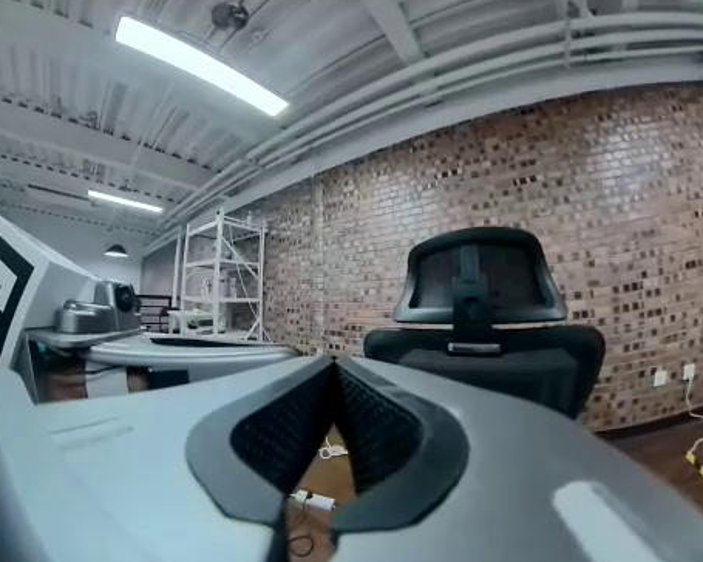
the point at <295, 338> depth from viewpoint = 2.38 m
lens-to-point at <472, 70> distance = 1.11 m
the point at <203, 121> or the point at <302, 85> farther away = the point at <203, 121>
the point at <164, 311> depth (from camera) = 3.29 m
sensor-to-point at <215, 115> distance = 1.67 m
